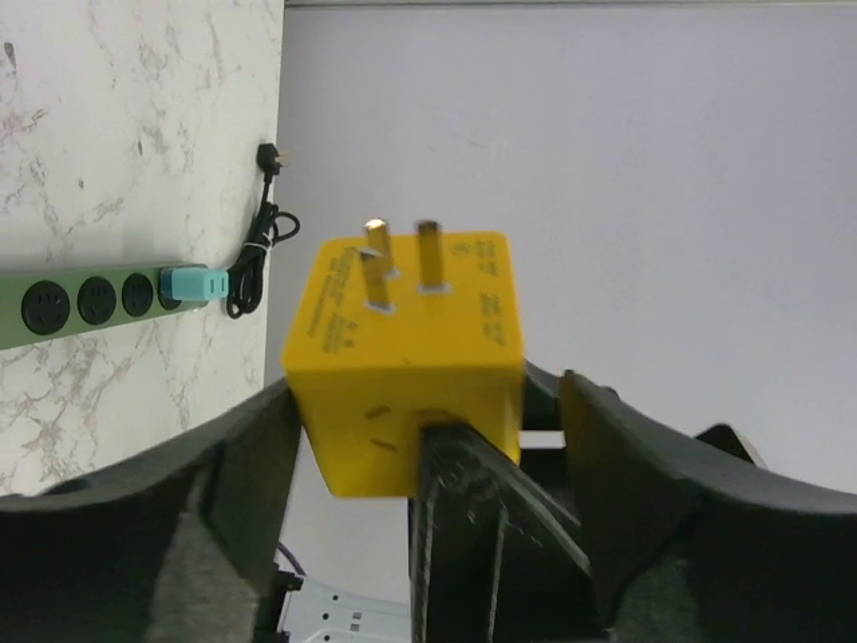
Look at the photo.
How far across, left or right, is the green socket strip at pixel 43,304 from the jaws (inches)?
That's 10.3 in to the left.

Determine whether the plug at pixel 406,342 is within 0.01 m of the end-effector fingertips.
No.

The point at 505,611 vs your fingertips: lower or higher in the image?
In the image, the point at 505,611 appears lower than the fingertips.

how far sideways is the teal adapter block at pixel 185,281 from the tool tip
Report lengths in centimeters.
Just about 21.9 cm to the left.

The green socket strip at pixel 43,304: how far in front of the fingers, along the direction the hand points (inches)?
About 6.0 in, forward only.

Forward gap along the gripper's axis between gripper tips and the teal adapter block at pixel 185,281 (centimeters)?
The teal adapter block at pixel 185,281: 24.1 cm.

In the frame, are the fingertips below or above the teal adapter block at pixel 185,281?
The fingertips appear below the teal adapter block at pixel 185,281 in the frame.

